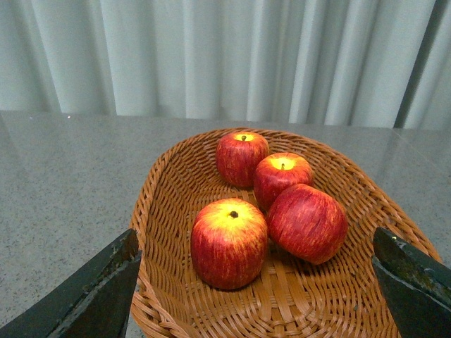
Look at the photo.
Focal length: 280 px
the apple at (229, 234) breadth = 0.06m
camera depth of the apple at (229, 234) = 0.22m
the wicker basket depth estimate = 0.24m
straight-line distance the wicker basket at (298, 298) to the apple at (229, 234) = 0.08m
